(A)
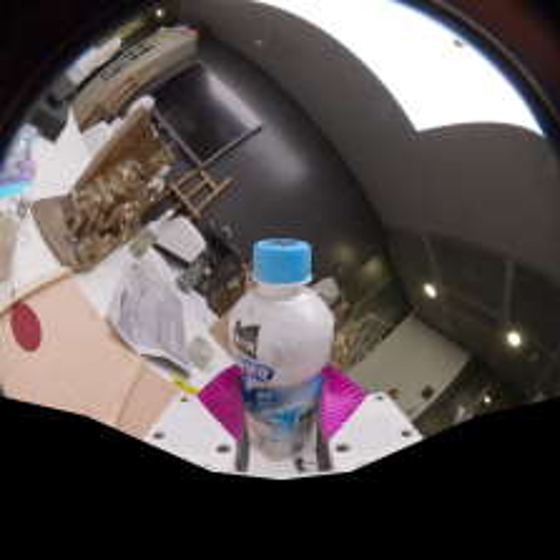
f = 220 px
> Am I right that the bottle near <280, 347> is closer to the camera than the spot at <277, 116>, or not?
Yes.
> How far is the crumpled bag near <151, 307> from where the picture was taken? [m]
0.58 meters.
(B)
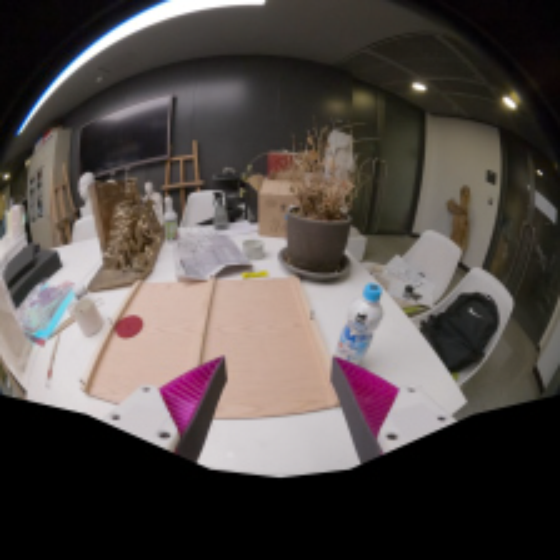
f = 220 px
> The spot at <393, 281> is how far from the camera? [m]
1.26 meters.
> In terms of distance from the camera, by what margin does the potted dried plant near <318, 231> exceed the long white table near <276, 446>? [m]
0.37 meters.
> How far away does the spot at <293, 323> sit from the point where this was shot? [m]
0.54 meters.
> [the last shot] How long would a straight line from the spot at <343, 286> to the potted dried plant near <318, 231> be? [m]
0.20 meters.
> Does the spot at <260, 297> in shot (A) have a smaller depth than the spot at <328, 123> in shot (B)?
Yes.
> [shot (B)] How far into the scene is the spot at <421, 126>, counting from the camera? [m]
2.60 meters.
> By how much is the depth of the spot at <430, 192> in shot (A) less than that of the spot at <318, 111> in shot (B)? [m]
0.52 meters.
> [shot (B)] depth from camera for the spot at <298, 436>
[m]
0.30 meters.
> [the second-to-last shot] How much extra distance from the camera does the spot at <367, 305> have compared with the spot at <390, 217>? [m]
0.99 meters.
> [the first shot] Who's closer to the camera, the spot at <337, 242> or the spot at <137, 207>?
The spot at <137, 207>.
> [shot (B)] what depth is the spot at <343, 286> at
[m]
0.71 meters.
